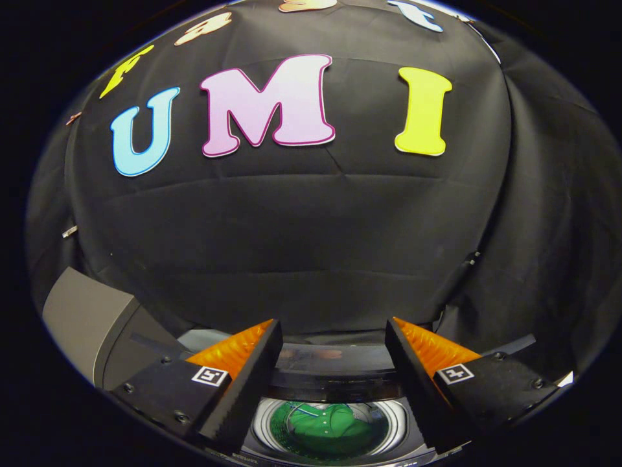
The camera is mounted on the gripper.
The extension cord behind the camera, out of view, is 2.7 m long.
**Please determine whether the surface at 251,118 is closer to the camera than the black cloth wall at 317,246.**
Yes

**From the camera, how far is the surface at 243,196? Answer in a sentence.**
Relative to the camera, the surface at 243,196 sits at a depth of 55.8 cm.

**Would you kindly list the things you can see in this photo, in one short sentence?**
I can see colourful letters on a black cloth, a grey boxy object, two gripper fingers with black-and-white markers, and something green in a rounded, shiny surround.

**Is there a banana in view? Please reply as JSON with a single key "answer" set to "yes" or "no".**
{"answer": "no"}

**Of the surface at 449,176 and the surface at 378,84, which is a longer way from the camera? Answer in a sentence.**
Of the surface at 449,176 and the surface at 378,84, the one sitting further away is the surface at 449,176.

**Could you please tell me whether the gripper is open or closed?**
The gripper is open.

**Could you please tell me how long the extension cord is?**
The extension cord is 2.7 m long.

